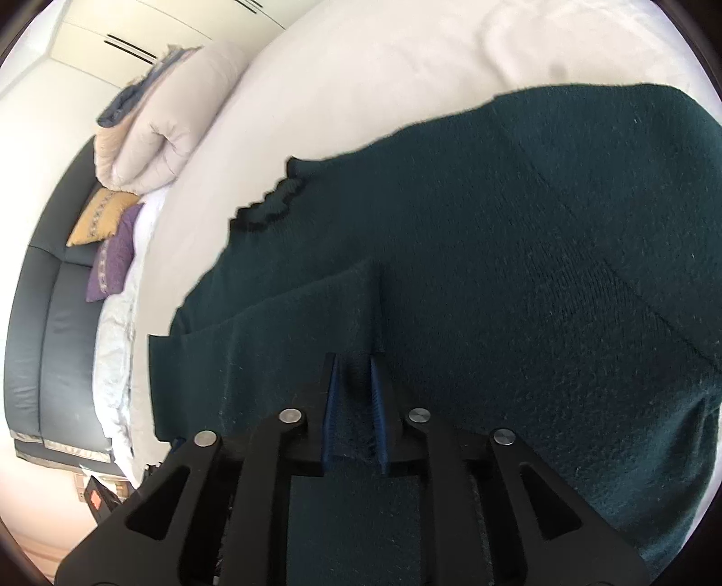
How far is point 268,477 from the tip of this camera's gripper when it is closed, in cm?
7.8

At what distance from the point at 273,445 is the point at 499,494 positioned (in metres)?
0.062

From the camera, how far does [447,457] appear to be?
0.203 feet

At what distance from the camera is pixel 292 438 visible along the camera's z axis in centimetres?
7.4

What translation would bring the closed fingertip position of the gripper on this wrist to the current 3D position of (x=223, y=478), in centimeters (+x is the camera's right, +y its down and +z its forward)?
(-3.9, 1.7, -6.9)

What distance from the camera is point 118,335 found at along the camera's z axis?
0.848 m

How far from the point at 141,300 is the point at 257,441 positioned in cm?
107.7

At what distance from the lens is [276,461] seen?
0.060 meters

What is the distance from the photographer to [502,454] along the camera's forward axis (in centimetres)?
6.1

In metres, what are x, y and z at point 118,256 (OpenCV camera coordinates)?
(-1.073, -0.153, 0.920)

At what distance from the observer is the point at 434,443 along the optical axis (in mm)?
68

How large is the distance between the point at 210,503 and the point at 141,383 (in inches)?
36.46

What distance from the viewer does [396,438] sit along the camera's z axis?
7.5cm

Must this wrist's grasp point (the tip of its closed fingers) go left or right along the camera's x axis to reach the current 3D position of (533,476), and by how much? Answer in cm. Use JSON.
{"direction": "right", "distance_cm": 4.6}

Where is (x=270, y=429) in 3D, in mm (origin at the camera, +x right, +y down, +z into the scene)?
(-25, 40, 72)

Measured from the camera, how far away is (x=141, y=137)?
69.7 centimetres

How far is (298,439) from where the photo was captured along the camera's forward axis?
0.074 m

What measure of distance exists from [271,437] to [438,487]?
0.046 metres

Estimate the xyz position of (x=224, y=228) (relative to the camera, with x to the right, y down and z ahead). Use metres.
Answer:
(-0.250, -0.116, 0.478)

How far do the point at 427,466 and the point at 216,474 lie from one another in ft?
0.187

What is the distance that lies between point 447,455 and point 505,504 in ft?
0.071
